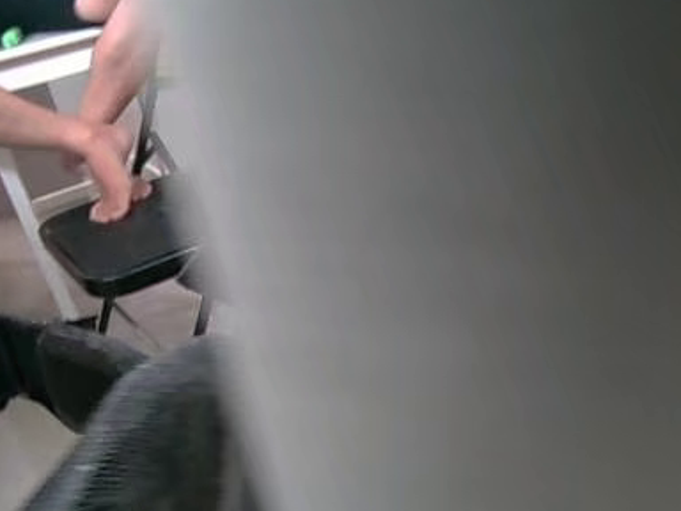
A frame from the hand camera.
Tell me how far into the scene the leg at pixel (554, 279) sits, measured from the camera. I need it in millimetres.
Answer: 49
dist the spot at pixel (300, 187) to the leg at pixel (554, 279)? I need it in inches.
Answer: 0.8
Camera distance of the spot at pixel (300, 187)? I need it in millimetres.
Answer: 53
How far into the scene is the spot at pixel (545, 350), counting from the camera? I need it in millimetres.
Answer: 51
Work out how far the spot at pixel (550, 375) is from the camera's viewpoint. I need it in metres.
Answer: 0.052
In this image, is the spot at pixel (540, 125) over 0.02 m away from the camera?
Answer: yes
